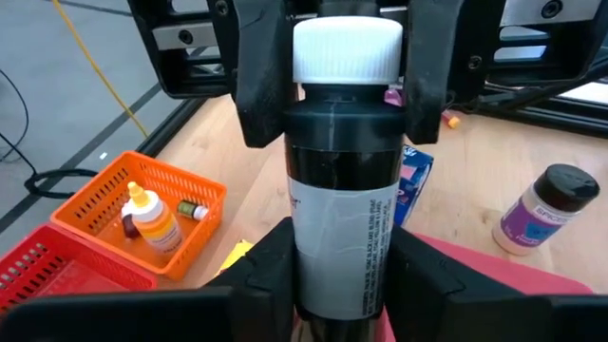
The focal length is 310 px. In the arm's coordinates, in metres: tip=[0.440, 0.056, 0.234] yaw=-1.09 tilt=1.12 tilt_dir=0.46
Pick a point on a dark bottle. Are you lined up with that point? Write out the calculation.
Dark bottle: at (343, 190)
Spot straight below the gripper: (335, 227)
Error right in the picture ≈ -0.003 m
Error up in the picture ≈ -0.016 m (measured parallel to the ground, though from here the point appears above the landing spot)
Picture right, in the arm's axes = (cos(yaw), sin(yaw)) = (cos(-1.09), sin(-1.09)) = (0.462, -0.887)
Picture up, in the arm's axes = (-sin(yaw), cos(yaw)) = (0.887, 0.462)
Move = error right × picture right + error up × picture up = -0.003 × (0.462, -0.887) + (-0.016) × (0.887, 0.462) = (-0.016, -0.005) m
New position = tip + move = (0.440, 0.056) + (-0.016, -0.005) = (0.424, 0.051) m
Distance to move = √((-0.016)² + (-0.005)²) = 0.017 m
Lined up (within 0.02 m)? 0.017 < 0.02, so yes
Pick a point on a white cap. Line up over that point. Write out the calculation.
White cap: at (346, 49)
Spot straight below the gripper: (335, 227)
Error right in the picture ≈ -0.003 m
Error up in the picture ≈ 0.004 m
Picture right, in the arm's axes = (cos(yaw), sin(yaw)) = (cos(-1.09), sin(-1.09)) = (0.462, -0.887)
Picture up, in the arm's axes = (-sin(yaw), cos(yaw)) = (0.887, 0.462)
Move = error right × picture right + error up × picture up = -0.003 × (0.462, -0.887) + 0.004 × (0.887, 0.462) = (0.002, 0.005) m
New position = tip + move = (0.440, 0.056) + (0.002, 0.005) = (0.442, 0.061) m
Distance to move = √(0.002² + 0.005²) = 0.005 m
Lined up to begin with (within 0.02 m)? 0.005 < 0.02, so yes
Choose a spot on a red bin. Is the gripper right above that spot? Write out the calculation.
Red bin: at (57, 275)
Spot straight below the gripper: (335, 227)
Error right in the picture ≈ -0.272 m
Error up in the picture ≈ 0.088 m (measured parallel to the ground, though from here the point appears below the landing spot)
Picture right, in the arm's axes = (cos(yaw), sin(yaw)) = (cos(-1.09), sin(-1.09)) = (0.462, -0.887)
Picture up, in the arm's axes = (-sin(yaw), cos(yaw)) = (0.887, 0.462)
Move = error right × picture right + error up × picture up = -0.272 × (0.462, -0.887) + 0.088 × (0.887, 0.462) = (-0.048, 0.282) m
New position = tip + move = (0.440, 0.056) + (-0.048, 0.282) = (0.392, 0.338) m
Distance to move = √((-0.048)² + 0.282²) = 0.286 m
Lined up (within 0.02 m)? 0.286 ≥ 0.02, so no
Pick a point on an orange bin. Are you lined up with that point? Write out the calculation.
Orange bin: at (104, 194)
Spot straight below the gripper: (335, 227)
Error right in the picture ≈ -0.243 m
Error up in the picture ≈ 0.172 m
Picture right, in the arm's axes = (cos(yaw), sin(yaw)) = (cos(-1.09), sin(-1.09)) = (0.462, -0.887)
Picture up, in the arm's axes = (-sin(yaw), cos(yaw)) = (0.887, 0.462)
Move = error right × picture right + error up × picture up = -0.243 × (0.462, -0.887) + 0.172 × (0.887, 0.462) = (0.040, 0.295) m
New position = tip + move = (0.440, 0.056) + (0.040, 0.295) = (0.480, 0.351) m
Distance to move = √(0.040² + 0.295²) = 0.298 m
Lined up (within 0.02 m)? 0.298 ≥ 0.02, so no
